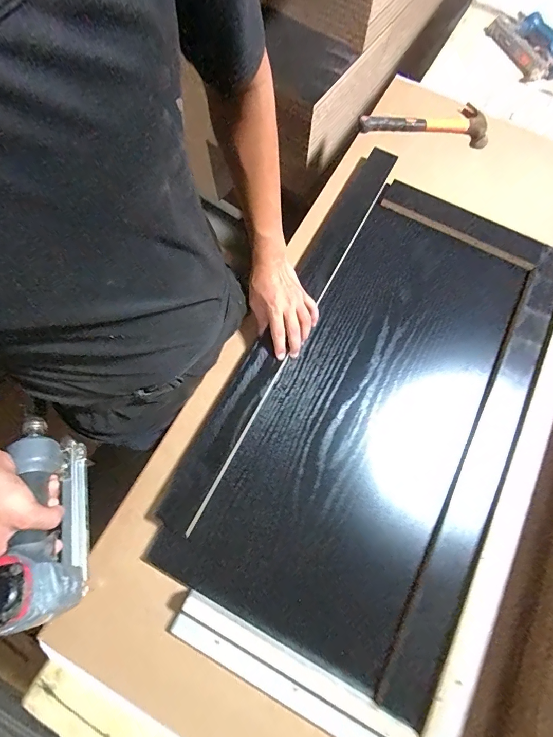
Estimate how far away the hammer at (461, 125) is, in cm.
80.9
